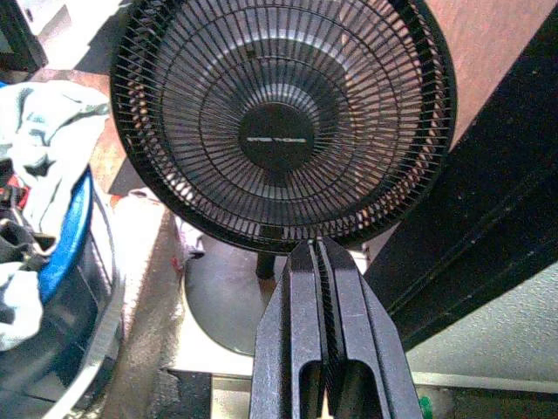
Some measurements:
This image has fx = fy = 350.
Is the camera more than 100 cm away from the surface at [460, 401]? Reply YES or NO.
NO
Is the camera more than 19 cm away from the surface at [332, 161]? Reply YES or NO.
YES
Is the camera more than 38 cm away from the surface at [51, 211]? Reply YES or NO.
NO
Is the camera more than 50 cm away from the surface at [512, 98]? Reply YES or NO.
NO
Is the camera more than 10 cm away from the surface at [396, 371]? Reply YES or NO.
NO
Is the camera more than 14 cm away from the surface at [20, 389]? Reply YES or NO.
YES
